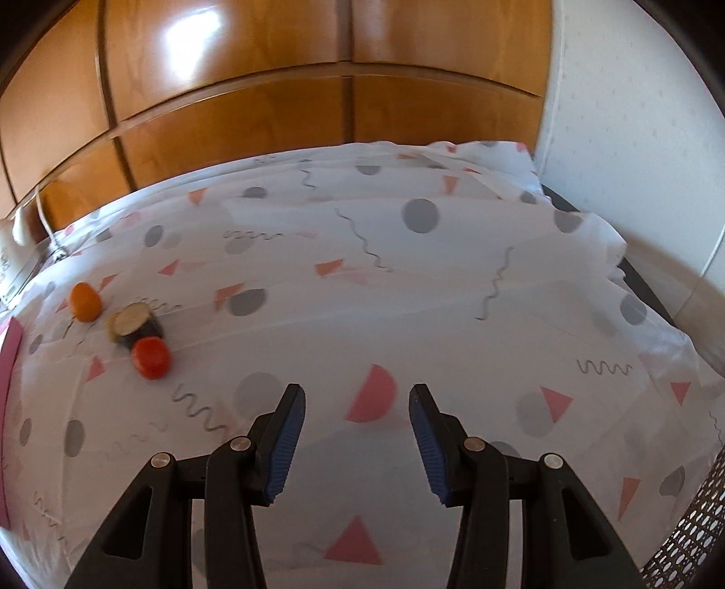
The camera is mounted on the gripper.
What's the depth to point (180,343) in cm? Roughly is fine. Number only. 17
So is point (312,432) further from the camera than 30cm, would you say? No.
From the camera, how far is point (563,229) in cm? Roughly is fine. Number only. 18
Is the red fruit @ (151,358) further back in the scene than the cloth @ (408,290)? No.
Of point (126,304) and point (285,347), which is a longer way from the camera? point (126,304)
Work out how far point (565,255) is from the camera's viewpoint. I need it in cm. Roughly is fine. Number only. 19
